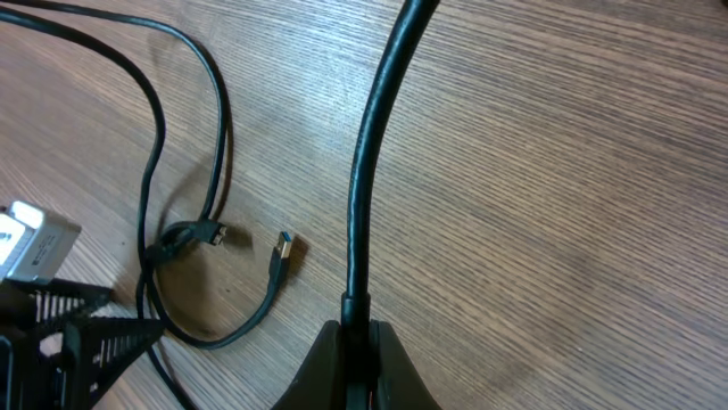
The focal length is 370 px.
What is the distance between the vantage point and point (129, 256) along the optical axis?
0.310 meters

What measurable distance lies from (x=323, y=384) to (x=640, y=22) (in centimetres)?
18.2

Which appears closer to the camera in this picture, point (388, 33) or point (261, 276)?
point (388, 33)

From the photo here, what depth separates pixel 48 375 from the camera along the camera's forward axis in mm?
214

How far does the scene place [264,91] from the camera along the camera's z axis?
23.6cm

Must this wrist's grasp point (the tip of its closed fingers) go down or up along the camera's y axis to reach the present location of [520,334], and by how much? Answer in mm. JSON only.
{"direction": "down", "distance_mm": 27}

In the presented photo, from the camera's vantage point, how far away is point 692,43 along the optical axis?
0.466 feet

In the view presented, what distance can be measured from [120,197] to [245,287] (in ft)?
0.500

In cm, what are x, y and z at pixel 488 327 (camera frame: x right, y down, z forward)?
(6.3, 6.1, 18.1)

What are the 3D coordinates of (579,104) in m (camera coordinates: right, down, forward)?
(0.096, -0.043, 0.159)

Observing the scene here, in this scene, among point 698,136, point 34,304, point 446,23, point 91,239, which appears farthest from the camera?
point 91,239

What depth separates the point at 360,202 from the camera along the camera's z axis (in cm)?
8.7

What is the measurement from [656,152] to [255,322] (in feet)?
0.765

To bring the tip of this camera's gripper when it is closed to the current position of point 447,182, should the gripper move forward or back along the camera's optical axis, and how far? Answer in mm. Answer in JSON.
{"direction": "forward", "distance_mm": 92}

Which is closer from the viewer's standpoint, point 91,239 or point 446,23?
point 446,23

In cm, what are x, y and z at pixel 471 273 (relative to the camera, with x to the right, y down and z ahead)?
(5.5, 3.5, 18.3)

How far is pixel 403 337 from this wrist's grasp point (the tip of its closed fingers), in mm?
116

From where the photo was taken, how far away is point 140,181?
297 millimetres

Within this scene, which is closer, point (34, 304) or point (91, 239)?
point (34, 304)

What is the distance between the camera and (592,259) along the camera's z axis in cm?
16.0

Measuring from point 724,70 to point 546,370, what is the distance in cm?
14.1

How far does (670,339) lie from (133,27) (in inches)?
15.47

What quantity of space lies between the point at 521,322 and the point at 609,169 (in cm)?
7.9

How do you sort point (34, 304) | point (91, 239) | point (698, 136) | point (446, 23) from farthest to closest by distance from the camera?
point (91, 239)
point (34, 304)
point (446, 23)
point (698, 136)

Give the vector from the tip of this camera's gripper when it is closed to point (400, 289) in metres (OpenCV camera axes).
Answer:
(0.022, 0.012, 0.106)

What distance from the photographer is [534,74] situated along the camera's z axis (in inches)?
6.57

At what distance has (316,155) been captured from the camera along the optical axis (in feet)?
0.724
